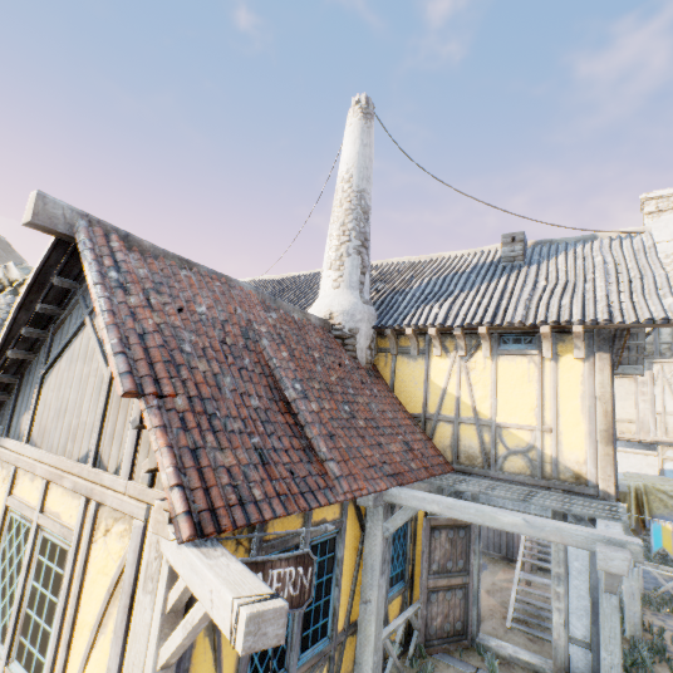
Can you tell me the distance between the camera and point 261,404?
4.97 metres

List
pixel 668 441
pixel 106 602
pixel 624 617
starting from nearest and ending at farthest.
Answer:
pixel 106 602 < pixel 624 617 < pixel 668 441

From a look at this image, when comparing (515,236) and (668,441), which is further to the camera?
(668,441)

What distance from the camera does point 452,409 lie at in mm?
8572

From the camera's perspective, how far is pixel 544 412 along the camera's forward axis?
7.71 m

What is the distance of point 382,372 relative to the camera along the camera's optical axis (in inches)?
377

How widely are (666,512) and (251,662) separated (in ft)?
29.0

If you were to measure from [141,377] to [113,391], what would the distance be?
84cm

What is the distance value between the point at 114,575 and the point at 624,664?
8.59 m

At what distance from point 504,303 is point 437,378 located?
2093 mm

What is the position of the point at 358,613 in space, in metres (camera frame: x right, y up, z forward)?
(0.30, -3.92, 5.83)

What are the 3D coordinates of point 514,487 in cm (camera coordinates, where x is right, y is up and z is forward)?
(309, -263, 725)

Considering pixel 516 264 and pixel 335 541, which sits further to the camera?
pixel 516 264

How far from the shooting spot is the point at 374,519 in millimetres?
5847

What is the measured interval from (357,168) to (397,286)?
3291 millimetres

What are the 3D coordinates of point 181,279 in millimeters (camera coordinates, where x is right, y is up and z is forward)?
(-2093, 773, 5301)

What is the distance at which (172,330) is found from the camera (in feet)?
14.6

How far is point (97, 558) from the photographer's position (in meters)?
3.62

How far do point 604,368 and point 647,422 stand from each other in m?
10.8

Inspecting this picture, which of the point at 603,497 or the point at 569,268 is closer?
the point at 603,497

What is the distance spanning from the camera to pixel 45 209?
4.15 meters

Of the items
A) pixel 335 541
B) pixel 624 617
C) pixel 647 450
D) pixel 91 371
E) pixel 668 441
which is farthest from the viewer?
pixel 647 450

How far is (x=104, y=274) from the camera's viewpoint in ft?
13.6
